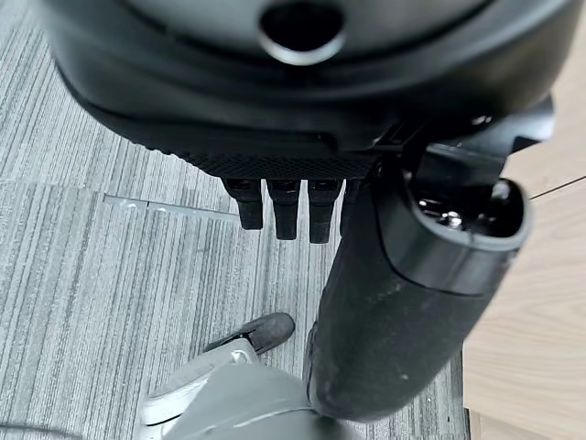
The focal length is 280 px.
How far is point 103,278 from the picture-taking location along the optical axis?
0.532m

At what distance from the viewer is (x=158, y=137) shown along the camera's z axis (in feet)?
0.200

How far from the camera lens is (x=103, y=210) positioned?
0.560 m

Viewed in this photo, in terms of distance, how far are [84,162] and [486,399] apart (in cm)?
98.6

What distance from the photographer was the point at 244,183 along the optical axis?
12.4cm

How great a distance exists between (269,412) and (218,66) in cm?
14.2

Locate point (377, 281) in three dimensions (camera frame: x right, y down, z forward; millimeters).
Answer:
(16, 12, 63)

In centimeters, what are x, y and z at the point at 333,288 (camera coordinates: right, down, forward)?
(0.8, 1.7, 8.0)

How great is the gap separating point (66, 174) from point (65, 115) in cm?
13.5

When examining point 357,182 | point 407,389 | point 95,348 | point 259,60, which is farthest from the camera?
point 95,348

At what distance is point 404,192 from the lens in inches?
2.15

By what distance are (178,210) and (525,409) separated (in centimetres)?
78.3

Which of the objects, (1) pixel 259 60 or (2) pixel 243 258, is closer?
(1) pixel 259 60

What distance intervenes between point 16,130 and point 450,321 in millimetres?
819

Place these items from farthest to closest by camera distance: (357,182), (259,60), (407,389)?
1. (357,182)
2. (407,389)
3. (259,60)

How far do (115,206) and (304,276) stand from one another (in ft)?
1.357

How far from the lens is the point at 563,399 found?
17.68 inches

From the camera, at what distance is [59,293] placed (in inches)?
20.12

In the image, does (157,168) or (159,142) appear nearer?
(159,142)

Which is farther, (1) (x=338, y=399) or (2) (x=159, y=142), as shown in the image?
(1) (x=338, y=399)

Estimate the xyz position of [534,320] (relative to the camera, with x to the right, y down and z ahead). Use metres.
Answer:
(0.425, 0.167, 0.513)

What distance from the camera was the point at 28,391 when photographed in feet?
1.536

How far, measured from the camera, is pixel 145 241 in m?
0.564
